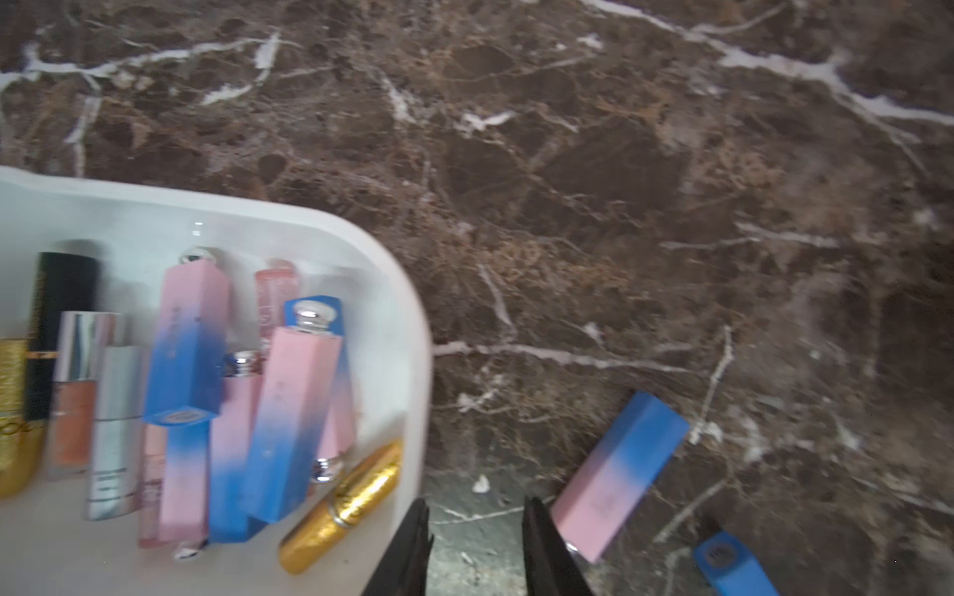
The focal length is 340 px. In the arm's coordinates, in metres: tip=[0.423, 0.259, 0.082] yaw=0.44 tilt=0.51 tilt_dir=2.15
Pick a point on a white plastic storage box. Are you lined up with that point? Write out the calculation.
White plastic storage box: at (408, 319)
Spot straight below the gripper: (485, 414)
Error right in the image ≈ -0.022 m
Error up in the image ≈ 0.045 m
Image right, in the arm's axes = (cos(yaw), sin(yaw)) = (cos(0.44), sin(0.44)) = (0.905, 0.426)
Image up, in the arm's axes = (-sin(yaw), cos(yaw)) = (-0.426, 0.905)
Move = error right × image right + error up × image up = -0.022 × (0.905, 0.426) + 0.045 × (-0.426, 0.905) = (-0.039, 0.031) m
New position = tip + move = (0.423, 0.259) + (-0.039, 0.031) = (0.384, 0.290) m
Distance to move = √((-0.039)² + 0.031²) = 0.050 m
Lined up (within 0.02 m)? 0.050 ≥ 0.02, so no
